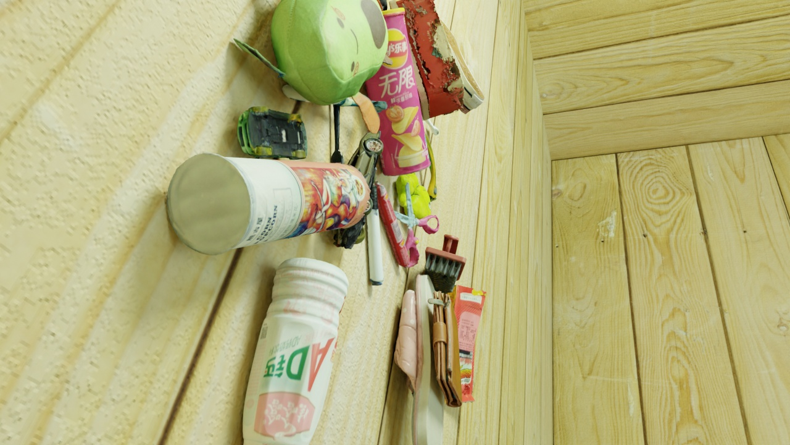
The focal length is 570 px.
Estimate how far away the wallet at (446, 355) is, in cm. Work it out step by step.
Edge pixels: (440, 291), (452, 407)
Real span across the line of sight ≈ 16.0 cm
Span in the image = √((452 − 440)² + (407 − 291)²) = 117 px
Depth = focal length × real span ÷ span in the image = 570 × 16.0 ÷ 117 = 77.9 cm
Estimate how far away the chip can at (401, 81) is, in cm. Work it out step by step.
Edge pixels: (383, 10), (412, 172)
Real span across the line of sight ≈ 22.2 cm
Span in the image = √((412 − 383)² + (172 − 10)²) = 165 px
Depth = focal length × real span ÷ span in the image = 570 × 22.2 ÷ 165 = 76.7 cm
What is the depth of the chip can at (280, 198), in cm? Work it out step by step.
Edge pixels: (166, 204), (370, 204)
Real span across the line of sight ≈ 17.7 cm
Span in the image = 370 − 166 = 204 px
Depth = focal length × real span ÷ span in the image = 570 × 17.7 ÷ 204 = 49.5 cm
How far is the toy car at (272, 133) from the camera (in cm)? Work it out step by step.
Edge pixels: (237, 133), (306, 133)
Real span across the line of sight ≈ 6.2 cm
Span in the image = 306 − 237 = 69 px
Depth = focal length × real span ÷ span in the image = 570 × 6.2 ÷ 69 = 51.2 cm
